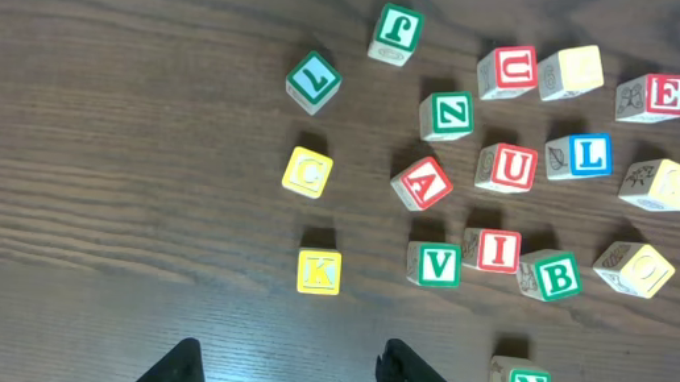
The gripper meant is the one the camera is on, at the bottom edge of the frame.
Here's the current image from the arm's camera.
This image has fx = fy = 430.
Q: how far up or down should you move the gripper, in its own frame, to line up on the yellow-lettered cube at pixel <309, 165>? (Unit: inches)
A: 1.3 down
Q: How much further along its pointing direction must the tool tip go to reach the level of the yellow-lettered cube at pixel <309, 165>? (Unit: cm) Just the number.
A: 22.1
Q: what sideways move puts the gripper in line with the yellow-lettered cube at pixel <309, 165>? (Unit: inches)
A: 0.6 to the right
